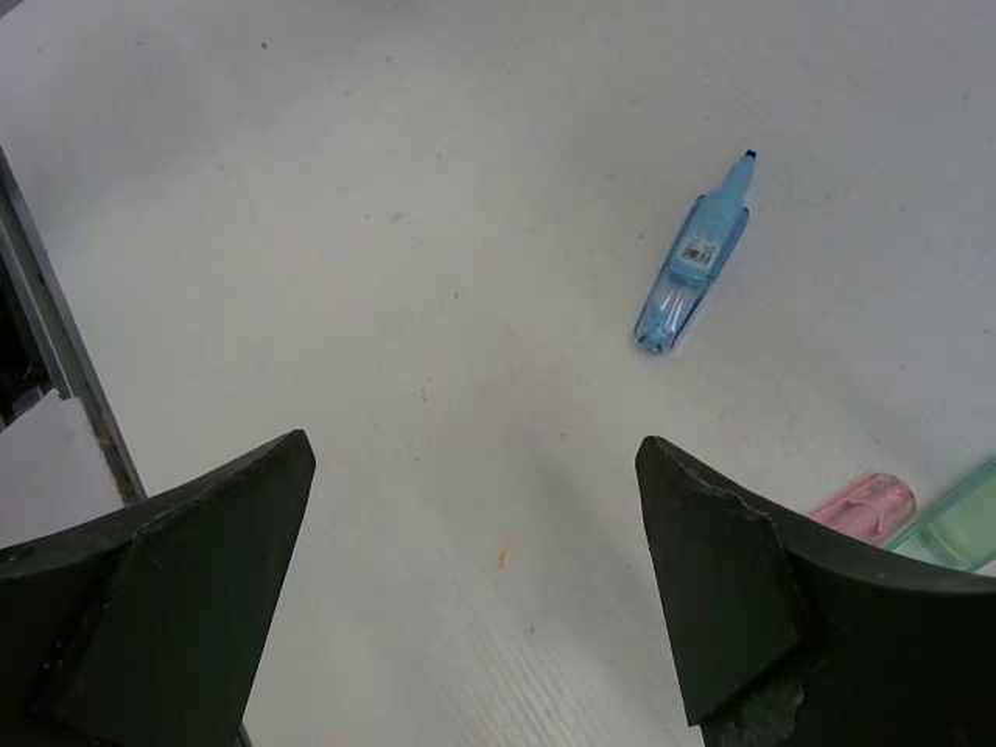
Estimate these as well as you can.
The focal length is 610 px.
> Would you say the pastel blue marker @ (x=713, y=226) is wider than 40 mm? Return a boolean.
False
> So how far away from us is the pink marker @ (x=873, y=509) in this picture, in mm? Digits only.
235
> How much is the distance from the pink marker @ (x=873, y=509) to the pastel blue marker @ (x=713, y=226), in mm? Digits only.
142
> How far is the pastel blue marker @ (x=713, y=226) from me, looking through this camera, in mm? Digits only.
288
